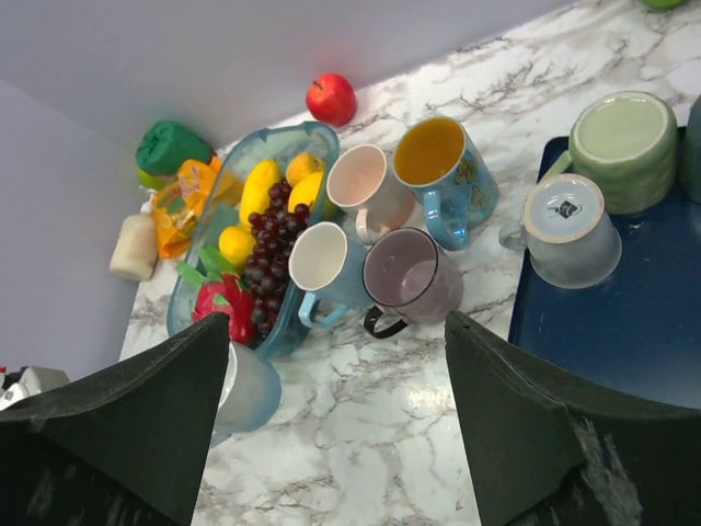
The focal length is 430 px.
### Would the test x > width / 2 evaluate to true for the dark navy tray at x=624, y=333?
Yes.

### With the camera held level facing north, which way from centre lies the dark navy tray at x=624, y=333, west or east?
East.

